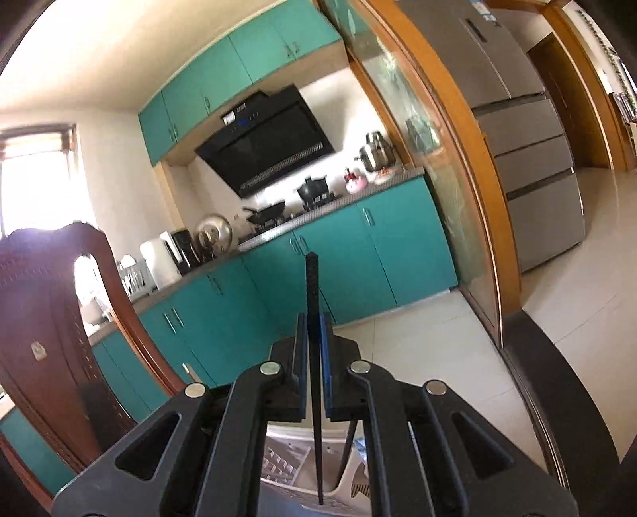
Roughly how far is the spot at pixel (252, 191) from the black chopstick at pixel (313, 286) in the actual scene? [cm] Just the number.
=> 191.1
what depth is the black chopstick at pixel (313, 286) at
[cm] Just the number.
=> 11.2
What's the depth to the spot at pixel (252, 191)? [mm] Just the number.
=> 1878
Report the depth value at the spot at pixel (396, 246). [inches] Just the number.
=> 53.6
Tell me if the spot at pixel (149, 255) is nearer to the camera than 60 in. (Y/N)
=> Y
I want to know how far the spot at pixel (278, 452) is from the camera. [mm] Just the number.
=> 242
